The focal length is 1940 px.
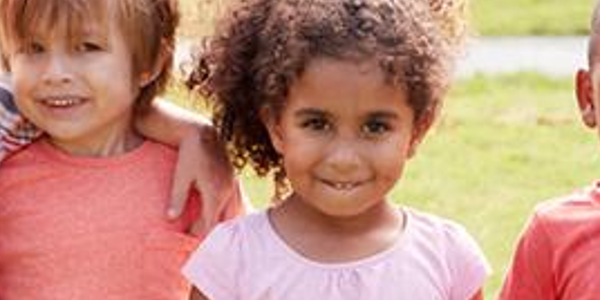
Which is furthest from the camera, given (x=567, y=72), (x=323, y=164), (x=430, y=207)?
(x=567, y=72)

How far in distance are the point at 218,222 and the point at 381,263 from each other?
0.35 m

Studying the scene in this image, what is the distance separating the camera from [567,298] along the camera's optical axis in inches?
120

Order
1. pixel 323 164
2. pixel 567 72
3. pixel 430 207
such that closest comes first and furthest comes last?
1. pixel 323 164
2. pixel 430 207
3. pixel 567 72

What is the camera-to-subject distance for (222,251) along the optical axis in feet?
10.0

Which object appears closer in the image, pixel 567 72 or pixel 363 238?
pixel 363 238

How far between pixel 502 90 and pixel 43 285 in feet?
21.6

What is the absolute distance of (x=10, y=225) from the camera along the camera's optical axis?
3.24 metres

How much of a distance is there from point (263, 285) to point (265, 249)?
0.06m

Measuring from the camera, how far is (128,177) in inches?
129

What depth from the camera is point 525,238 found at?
3098 millimetres

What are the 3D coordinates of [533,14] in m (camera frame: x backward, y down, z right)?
(-12.08, -0.84, 1.45)

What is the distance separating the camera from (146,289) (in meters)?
3.23

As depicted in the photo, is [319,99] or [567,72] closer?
[319,99]

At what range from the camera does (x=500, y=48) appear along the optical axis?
1106 centimetres

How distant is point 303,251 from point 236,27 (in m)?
0.41

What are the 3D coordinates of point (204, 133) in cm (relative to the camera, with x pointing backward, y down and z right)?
(-331, -3, -16)

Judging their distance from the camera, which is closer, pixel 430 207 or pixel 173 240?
pixel 173 240

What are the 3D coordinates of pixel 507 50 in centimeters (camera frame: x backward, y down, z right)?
(-1097, -56, 117)

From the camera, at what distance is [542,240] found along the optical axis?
3069mm

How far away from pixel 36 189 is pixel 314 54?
55 cm

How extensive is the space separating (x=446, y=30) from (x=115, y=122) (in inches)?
23.0

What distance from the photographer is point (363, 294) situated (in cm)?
303
